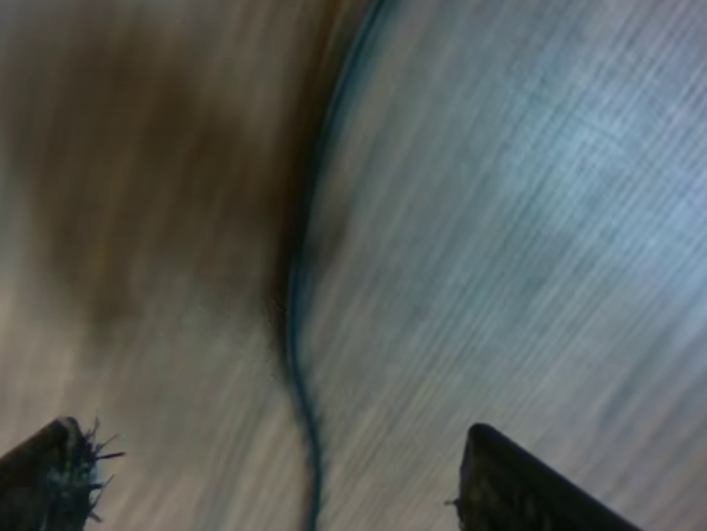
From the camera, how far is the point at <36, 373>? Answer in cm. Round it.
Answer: 12 centimetres
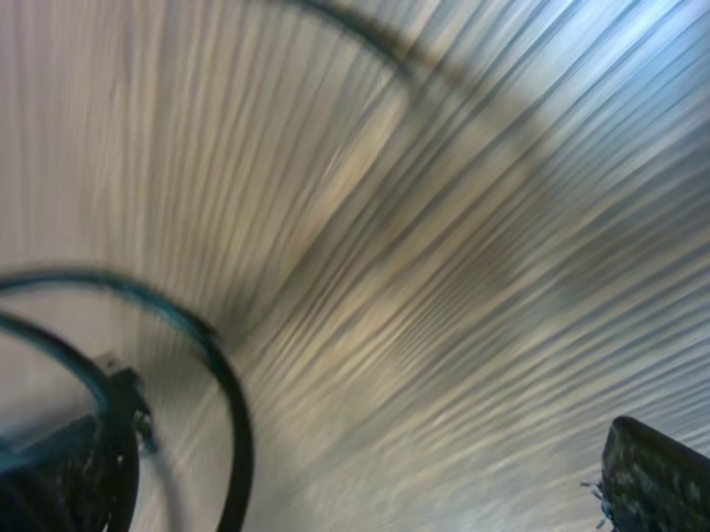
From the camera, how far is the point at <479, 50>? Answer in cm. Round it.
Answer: 12 centimetres
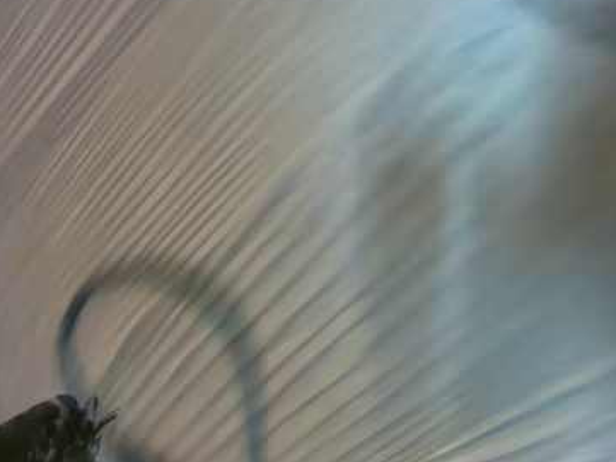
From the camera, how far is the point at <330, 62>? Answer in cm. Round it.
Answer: 19 centimetres
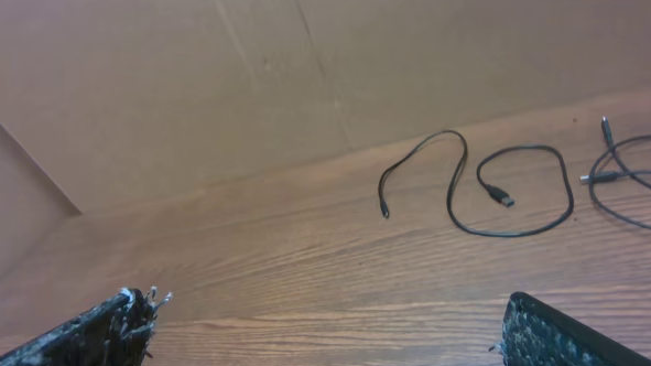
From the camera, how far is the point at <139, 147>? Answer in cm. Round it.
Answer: 84 centimetres
